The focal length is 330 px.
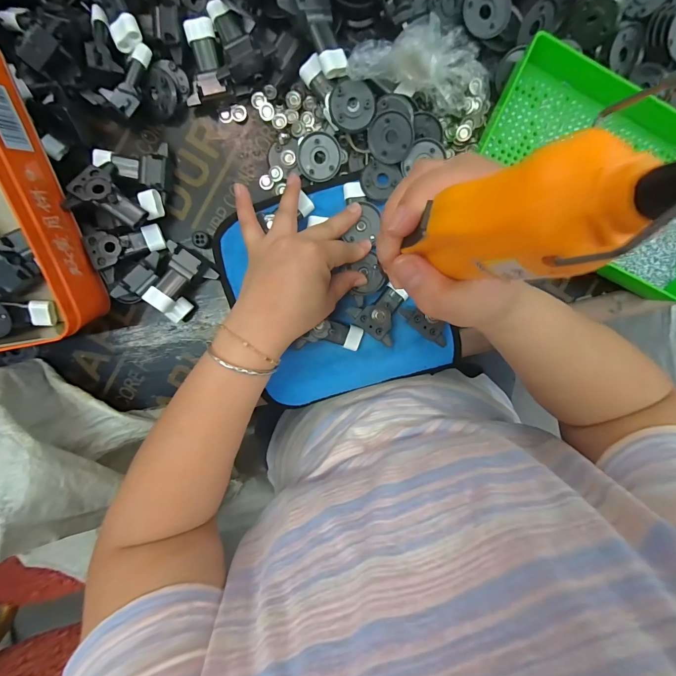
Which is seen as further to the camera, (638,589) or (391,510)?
(391,510)

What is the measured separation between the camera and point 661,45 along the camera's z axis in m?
0.30

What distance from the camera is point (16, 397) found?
315 mm

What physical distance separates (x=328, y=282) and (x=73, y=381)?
0.998ft

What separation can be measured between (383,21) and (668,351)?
26.17 inches

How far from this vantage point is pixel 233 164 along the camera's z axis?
334 mm

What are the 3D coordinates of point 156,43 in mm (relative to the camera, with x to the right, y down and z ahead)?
(-166, -270, 305)

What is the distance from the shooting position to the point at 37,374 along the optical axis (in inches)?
13.57

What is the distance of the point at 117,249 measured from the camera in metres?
0.32

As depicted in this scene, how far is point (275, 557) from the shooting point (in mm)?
247

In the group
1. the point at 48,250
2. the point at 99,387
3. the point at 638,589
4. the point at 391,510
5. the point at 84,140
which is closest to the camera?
the point at 638,589

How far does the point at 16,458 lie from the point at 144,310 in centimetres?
16.0

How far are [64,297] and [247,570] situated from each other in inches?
10.71

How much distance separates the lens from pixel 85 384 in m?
0.36

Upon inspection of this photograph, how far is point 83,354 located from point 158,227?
16.1 centimetres

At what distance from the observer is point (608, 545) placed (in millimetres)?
183

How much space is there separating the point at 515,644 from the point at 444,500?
7.9 centimetres

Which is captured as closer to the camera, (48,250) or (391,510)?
(391,510)

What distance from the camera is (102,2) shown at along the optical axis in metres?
0.28

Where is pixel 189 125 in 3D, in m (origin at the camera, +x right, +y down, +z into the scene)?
(-0.147, -0.210, 0.328)

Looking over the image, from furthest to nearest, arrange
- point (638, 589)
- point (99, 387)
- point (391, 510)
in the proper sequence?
point (99, 387), point (391, 510), point (638, 589)

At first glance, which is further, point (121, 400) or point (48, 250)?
point (121, 400)

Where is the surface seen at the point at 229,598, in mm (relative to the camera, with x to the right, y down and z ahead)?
(-76, 182, 235)
